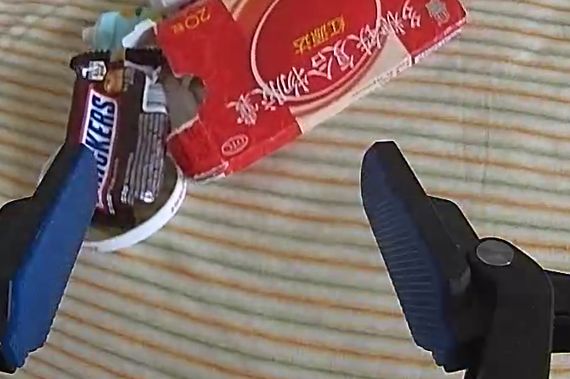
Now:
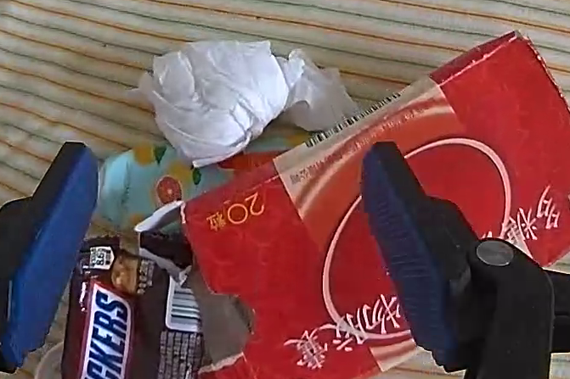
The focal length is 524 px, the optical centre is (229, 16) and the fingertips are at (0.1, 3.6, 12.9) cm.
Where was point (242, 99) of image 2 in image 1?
out of view
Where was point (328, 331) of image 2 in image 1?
[257, 94]
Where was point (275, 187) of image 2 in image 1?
[217, 3]
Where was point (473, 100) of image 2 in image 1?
out of view
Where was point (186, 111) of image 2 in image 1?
out of view
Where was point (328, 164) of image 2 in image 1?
out of view
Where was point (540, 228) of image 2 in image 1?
[406, 26]
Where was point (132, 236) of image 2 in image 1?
[119, 54]
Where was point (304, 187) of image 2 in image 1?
[236, 1]
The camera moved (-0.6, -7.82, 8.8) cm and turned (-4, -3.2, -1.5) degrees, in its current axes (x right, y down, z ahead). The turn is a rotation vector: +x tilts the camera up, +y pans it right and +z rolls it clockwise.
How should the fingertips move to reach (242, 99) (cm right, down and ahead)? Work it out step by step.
Match in image 1: out of view, so can't triangulate
Estimated depth ≈ 17.6 cm
Right of the camera = (x - centre x) × depth / focal length = (242 - 229) × 17.6 / 524 = 0.4 cm
Down from the camera = (y - centre y) × depth / focal length = (99 - 16) × 17.6 / 524 = 2.8 cm
Offset = (right, down, depth) - fingertips = (0.4, 2.8, 17.6) - (0.1, 3.6, 12.9) = (0.3, -0.8, 4.7) cm
Would closing now pinch that exact spot? no
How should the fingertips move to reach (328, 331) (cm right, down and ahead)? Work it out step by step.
Match in image 1: (257, 94)
Lens distortion: too large to triangulate
Estimated depth ≈ 13.8 cm
Right of the camera ≈ 3.0 cm
Down from the camera ≈ 9.7 cm
Offset = (right, down, depth) - fingertips = (3.0, 9.7, 13.8) - (0.1, 3.6, 12.9) = (2.9, 6.1, 0.9) cm
Would closing now pinch that exact spot? no
